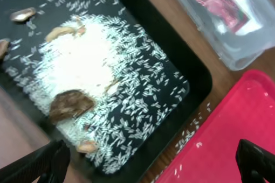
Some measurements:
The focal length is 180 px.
left or right for the wrapper near 217,5
[A] left
[B] right
Answer:
B
please estimate depth for the wrapper near 217,5
[A] 29.3 cm
[B] 18.7 cm
Answer:
A
